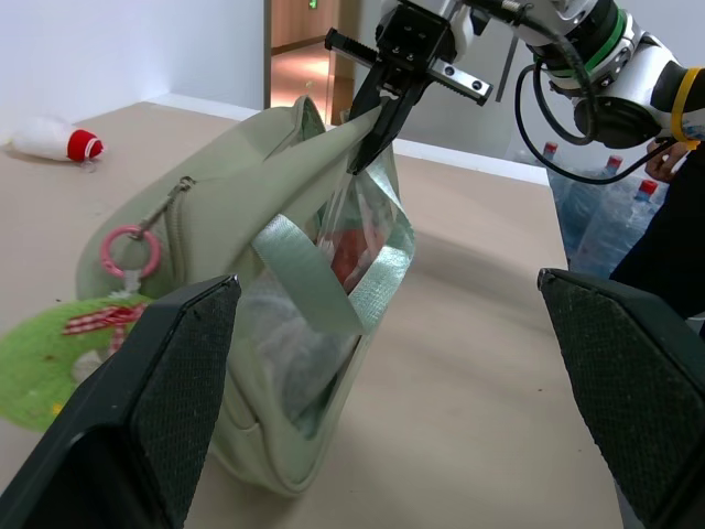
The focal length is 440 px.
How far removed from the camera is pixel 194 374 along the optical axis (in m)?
0.075

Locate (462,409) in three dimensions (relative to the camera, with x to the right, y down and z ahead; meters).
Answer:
(0.074, 0.102, 0.304)

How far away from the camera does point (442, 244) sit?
493mm

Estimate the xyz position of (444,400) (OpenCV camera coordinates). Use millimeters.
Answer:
(63, 98, 309)

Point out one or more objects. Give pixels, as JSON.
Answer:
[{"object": "pink ring", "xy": [129, 250]}]

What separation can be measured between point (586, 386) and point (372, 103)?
247mm

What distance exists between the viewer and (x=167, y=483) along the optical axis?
64mm

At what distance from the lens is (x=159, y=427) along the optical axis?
0.062 m

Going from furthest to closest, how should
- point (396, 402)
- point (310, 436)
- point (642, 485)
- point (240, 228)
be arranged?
point (396, 402)
point (310, 436)
point (240, 228)
point (642, 485)

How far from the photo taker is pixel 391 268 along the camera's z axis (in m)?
0.274

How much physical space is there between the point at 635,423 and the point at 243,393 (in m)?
0.139

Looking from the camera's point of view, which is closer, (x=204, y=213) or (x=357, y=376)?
(x=204, y=213)

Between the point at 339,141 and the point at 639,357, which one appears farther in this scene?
the point at 339,141

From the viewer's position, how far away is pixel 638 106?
0.349 m

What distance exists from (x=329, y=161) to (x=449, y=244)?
30.1cm

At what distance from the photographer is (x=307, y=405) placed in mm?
230

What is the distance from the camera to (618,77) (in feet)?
1.161

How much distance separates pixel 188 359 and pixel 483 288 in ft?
1.273
